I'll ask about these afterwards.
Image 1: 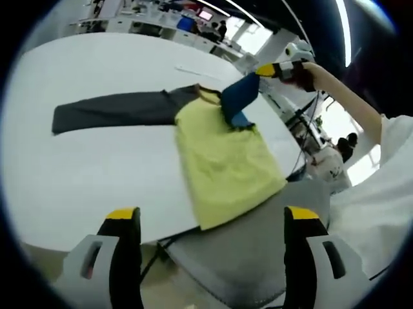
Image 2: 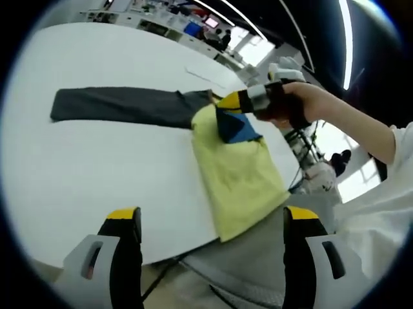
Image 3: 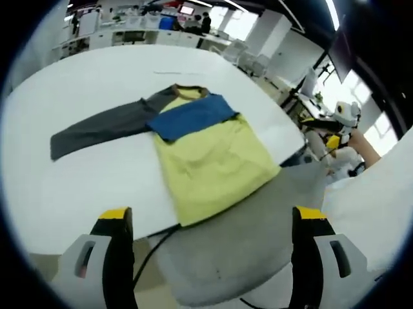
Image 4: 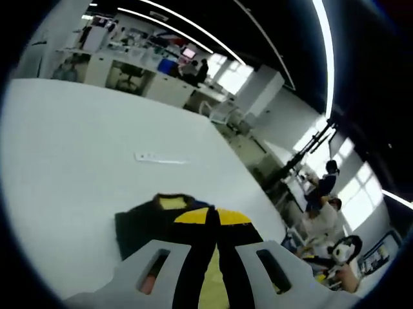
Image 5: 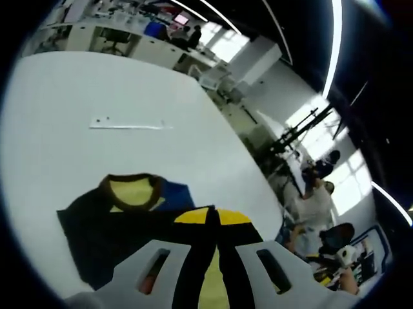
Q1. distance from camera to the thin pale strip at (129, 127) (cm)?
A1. The thin pale strip at (129, 127) sits about 34.8 cm away.

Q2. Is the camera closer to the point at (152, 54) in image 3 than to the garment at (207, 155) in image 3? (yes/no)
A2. no

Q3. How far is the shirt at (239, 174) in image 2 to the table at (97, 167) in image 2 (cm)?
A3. It comes to 27.0 cm.

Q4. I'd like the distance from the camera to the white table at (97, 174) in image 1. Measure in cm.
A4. I'd estimate 16.3 cm.

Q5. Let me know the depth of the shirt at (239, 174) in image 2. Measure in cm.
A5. 29.7 cm or so.

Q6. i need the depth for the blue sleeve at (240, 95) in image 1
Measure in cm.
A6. Somewhere near 33.9 cm.

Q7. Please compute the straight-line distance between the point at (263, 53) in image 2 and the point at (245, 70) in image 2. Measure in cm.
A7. That's roughly 355.2 cm.

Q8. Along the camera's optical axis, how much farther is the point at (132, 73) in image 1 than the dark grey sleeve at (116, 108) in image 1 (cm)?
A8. The gap is 10.0 cm.

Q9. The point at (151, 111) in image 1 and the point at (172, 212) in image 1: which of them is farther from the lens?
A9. Probably the point at (151, 111) in image 1.

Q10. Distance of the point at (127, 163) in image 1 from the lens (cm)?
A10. Around 20.6 cm.

